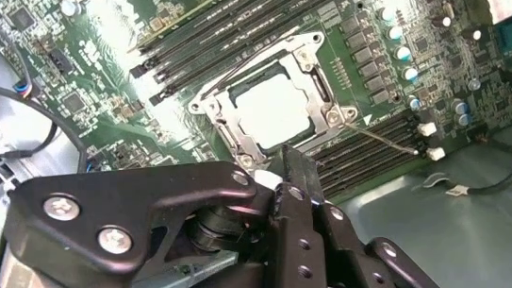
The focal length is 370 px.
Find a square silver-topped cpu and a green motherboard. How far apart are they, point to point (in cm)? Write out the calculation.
Square silver-topped cpu: pixel (272, 109), depth ~ 25.7 cm
Green motherboard: pixel (107, 66), depth ~ 25.4 cm
Gap in the image plane ~ 11.7 cm
Depth gap = 25.7 - 25.4 = 0.3 cm
Straight-line distance = sqrt(gap in the image plane**2 + depth gap**2) = sqrt(11.7**2 + 0.3**2) = 11.7 cm
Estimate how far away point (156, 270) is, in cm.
9.6
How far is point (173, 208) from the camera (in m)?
0.09
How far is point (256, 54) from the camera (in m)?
0.25
